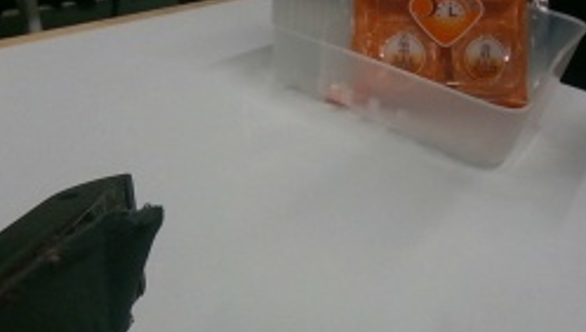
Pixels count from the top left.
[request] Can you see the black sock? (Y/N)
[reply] N
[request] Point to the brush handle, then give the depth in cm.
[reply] I can't spot any brush handle.
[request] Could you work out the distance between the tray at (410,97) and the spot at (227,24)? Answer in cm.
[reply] 27.2 cm
